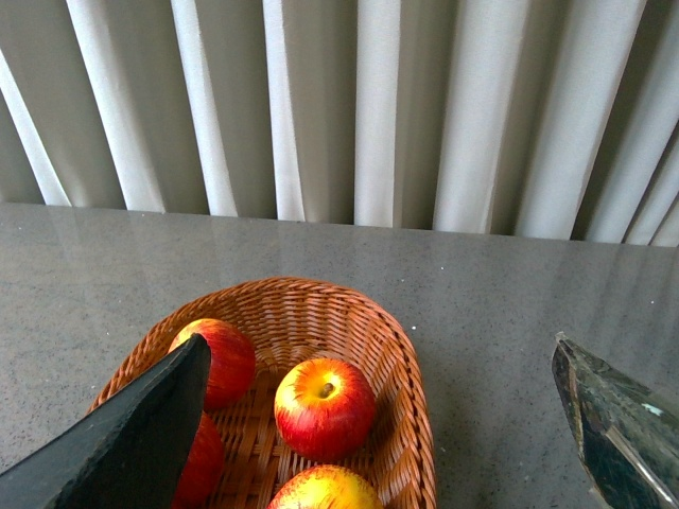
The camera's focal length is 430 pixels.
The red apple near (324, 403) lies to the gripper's left.
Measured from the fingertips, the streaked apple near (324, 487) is 163 millimetres away.
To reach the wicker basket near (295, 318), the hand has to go left.
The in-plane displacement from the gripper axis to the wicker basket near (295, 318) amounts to 53 millimetres left and 199 millimetres down.
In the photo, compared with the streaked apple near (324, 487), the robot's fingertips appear higher.
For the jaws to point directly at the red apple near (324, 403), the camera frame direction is down.
